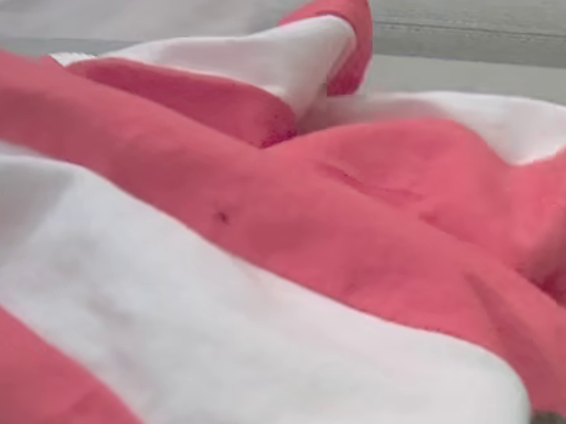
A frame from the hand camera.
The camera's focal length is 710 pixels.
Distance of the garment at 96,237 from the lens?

about 141 mm

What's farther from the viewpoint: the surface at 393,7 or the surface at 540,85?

the surface at 393,7

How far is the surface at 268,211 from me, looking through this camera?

about 145 mm

